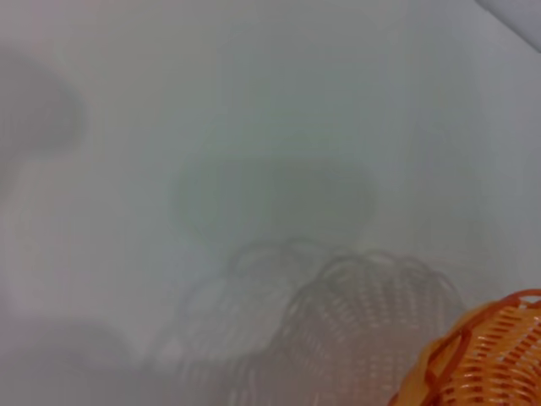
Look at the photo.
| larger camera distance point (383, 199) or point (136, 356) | point (383, 199) |
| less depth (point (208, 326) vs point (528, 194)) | point (208, 326) |
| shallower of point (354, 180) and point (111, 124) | point (111, 124) |
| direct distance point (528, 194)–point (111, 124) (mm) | 329 |
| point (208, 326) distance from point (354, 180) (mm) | 113 |
